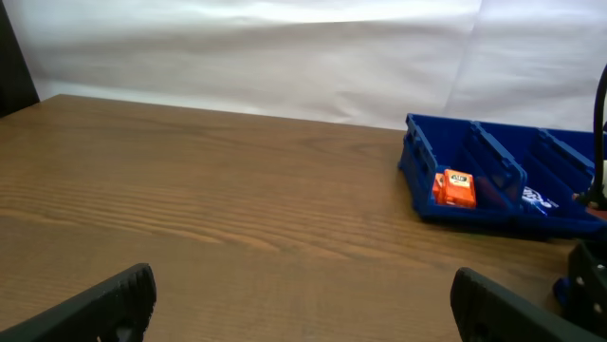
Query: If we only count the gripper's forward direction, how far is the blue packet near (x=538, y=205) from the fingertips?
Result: Roughly 27.5 centimetres ahead of the tips.
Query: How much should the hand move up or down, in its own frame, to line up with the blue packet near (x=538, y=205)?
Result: You'd move 13.7 centimetres down.
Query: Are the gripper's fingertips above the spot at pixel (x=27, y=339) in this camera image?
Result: Yes.
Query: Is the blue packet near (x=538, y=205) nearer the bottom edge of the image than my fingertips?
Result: No.
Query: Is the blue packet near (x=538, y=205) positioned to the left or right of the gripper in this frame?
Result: Right, that's it.
